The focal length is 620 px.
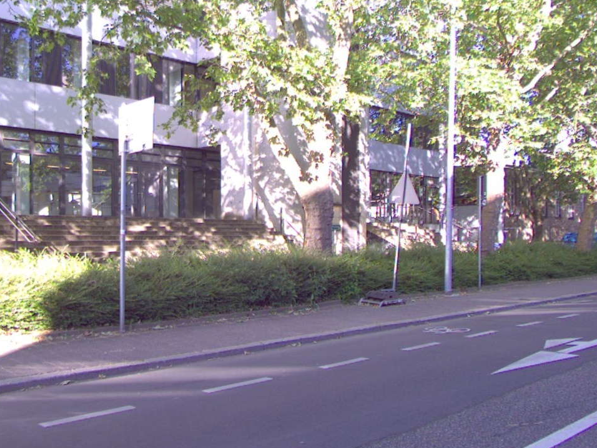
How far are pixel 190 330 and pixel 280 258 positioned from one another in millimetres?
3042

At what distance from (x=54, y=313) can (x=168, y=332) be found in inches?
70.9

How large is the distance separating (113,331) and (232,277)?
320cm

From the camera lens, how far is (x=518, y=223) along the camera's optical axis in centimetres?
6057

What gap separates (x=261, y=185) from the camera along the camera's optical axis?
2547 centimetres

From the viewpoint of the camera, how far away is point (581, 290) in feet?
64.2

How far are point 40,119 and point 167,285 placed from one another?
46.4ft

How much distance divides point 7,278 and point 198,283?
3.65 metres

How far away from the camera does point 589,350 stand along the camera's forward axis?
9345mm

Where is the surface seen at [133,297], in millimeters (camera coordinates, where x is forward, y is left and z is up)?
(9769, 2653, -1153)

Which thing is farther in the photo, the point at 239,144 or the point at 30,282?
the point at 239,144

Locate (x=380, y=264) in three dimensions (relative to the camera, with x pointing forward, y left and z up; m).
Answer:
(15.99, -1.95, -0.97)

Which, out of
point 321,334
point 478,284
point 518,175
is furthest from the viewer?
point 518,175

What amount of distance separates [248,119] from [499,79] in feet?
32.5

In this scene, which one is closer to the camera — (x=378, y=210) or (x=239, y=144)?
(x=239, y=144)

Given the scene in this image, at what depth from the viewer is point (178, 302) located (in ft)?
35.0

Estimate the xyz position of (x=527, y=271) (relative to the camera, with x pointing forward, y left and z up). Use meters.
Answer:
(21.99, -7.25, -1.50)

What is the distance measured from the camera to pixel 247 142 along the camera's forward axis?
2491 centimetres

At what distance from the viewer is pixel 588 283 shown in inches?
861

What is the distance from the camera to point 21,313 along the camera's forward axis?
330 inches

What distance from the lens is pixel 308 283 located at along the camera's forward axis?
1330 centimetres

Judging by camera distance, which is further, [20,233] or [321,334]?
[20,233]

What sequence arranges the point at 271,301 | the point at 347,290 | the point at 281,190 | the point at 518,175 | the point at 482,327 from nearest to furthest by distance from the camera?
the point at 482,327, the point at 271,301, the point at 347,290, the point at 281,190, the point at 518,175
